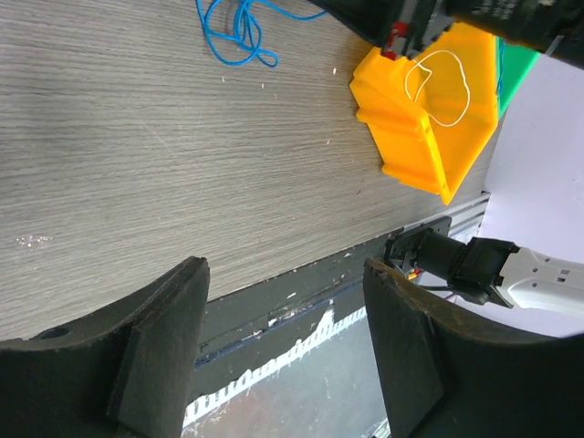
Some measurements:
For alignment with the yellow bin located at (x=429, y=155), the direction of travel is right.
